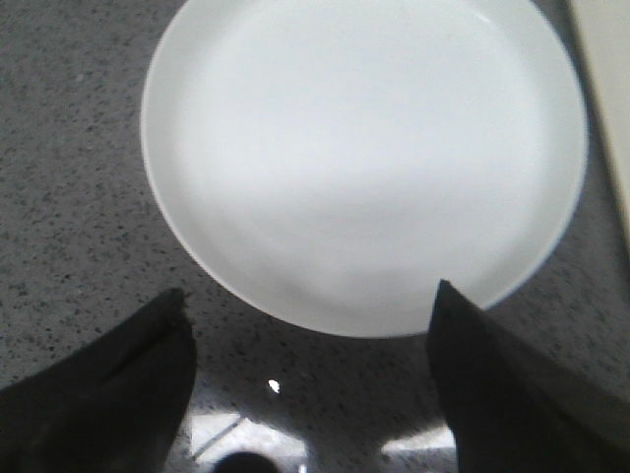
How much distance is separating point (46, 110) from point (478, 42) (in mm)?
207

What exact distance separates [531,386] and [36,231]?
0.21 metres

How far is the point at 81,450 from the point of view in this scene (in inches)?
2.65

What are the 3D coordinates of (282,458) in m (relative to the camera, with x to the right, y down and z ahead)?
(-0.013, 0.093, 0.186)

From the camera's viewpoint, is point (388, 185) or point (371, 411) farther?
point (388, 185)

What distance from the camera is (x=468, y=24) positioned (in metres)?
0.23

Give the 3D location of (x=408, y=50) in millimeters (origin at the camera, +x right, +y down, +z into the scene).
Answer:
(43, -77, 229)

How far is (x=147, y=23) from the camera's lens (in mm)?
244

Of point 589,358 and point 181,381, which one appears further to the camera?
point 589,358

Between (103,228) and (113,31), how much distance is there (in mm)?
102

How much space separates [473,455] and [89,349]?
71mm

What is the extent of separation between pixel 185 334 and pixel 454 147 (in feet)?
0.51

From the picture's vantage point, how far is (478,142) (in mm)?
214

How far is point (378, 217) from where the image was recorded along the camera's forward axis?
0.684 feet

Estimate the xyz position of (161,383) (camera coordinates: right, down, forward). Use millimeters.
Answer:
(-28, 31, 90)

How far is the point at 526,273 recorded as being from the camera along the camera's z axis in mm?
188

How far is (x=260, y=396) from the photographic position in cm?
19.2

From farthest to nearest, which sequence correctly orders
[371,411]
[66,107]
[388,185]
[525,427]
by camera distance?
1. [66,107]
2. [388,185]
3. [371,411]
4. [525,427]

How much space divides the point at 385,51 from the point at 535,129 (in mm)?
76

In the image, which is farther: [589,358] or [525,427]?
[589,358]

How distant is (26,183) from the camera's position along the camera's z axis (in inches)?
8.80

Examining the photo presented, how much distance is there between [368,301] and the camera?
0.653ft

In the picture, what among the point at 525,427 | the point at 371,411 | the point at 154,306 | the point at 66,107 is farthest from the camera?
the point at 66,107
